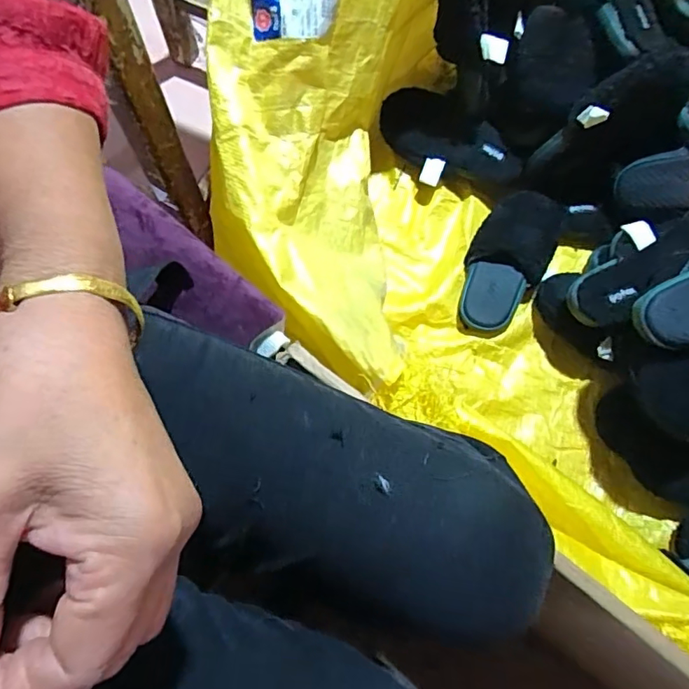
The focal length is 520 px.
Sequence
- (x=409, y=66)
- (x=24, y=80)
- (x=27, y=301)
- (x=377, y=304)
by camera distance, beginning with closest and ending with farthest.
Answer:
(x=27, y=301)
(x=24, y=80)
(x=377, y=304)
(x=409, y=66)

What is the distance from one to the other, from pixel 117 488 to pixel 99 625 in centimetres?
3.6

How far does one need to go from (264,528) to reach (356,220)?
39.3 cm

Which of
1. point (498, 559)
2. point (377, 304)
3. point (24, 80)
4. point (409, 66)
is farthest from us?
point (409, 66)

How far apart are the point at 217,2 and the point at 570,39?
1.499ft

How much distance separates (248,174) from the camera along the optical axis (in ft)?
1.542

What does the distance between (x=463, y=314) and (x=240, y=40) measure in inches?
17.20

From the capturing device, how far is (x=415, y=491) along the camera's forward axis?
24.8cm

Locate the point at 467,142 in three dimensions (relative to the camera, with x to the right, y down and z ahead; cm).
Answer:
(18.1, -29.7, 76.3)

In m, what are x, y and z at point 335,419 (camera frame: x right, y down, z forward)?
(-0.005, 0.040, 0.275)

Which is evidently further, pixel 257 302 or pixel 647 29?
pixel 647 29

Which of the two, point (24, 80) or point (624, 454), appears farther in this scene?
point (624, 454)

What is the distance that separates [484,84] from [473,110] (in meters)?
0.038

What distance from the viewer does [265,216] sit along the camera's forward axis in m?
0.468

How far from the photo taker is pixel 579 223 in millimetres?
759

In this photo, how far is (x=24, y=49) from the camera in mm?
205

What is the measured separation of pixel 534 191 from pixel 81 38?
2.196 feet

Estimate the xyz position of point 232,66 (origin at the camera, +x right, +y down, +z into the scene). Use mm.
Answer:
(-106, -261, 487)

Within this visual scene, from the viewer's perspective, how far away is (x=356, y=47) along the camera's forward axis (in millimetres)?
525

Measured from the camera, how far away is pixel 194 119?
0.851 meters

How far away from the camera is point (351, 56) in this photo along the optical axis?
1.728 feet

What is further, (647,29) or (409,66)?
(409,66)

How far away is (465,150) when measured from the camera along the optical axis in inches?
30.17
